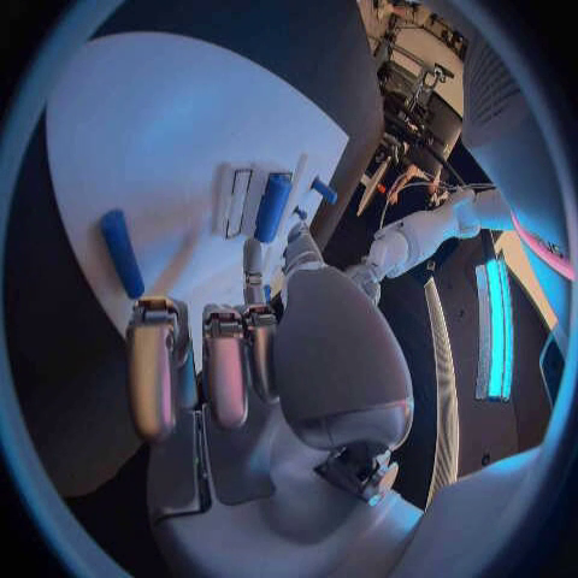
How distant is the point at (218,170) from the point at (219,196)?
A) 0.5 cm
B) 4.1 cm
C) 2.0 cm
D) 1.0 cm
C
How distant is the point at (416,328) from the point at (431,314)?
A) 63.6 cm
B) 33.1 cm
C) 17.2 cm
A
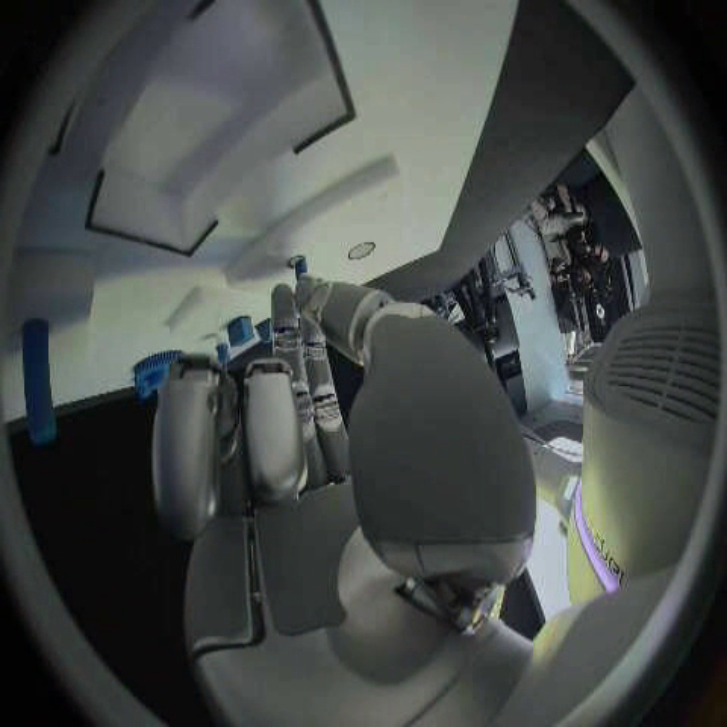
How distant is the point at (208,330) from the point at (347,153)?
A) 26.6 cm
B) 17.2 cm
B
How distant is the point at (470,194) from the point at (443,246)?
A) 9.9 cm
B) 2.7 cm
C) 6.4 cm
D) 4.1 cm
A
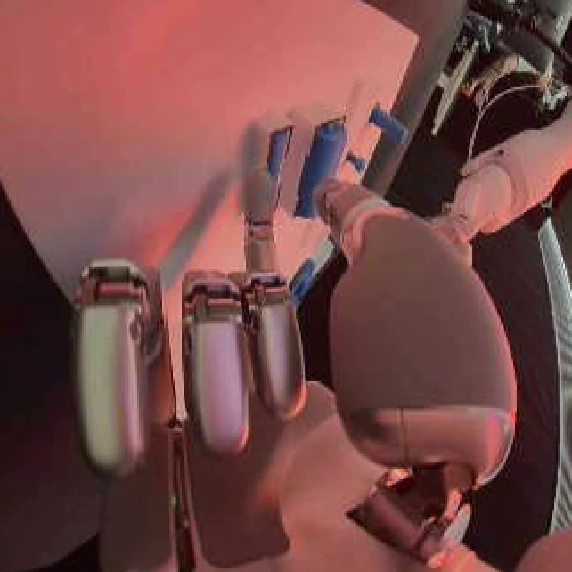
How distant is the point at (116,250) from the point at (136,161)?
A) 3.7 cm
B) 5.3 cm
A
How distant is the point at (250,116) from the point at (204,45)?
A) 2.9 cm
B) 4.6 cm
C) 7.3 cm
B
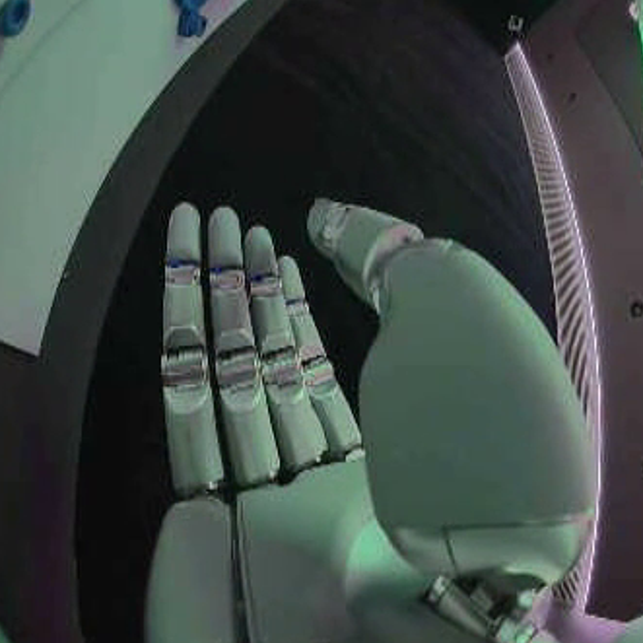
How distant is the point at (566,338) from the point at (395,92)?
A) 143.3 cm
B) 74.2 cm
C) 535.2 cm
D) 276.9 cm
A
How distant is the point at (482,129) from the point at (566,175)?
A) 116.4 cm
B) 69.8 cm
C) 194.3 cm
B
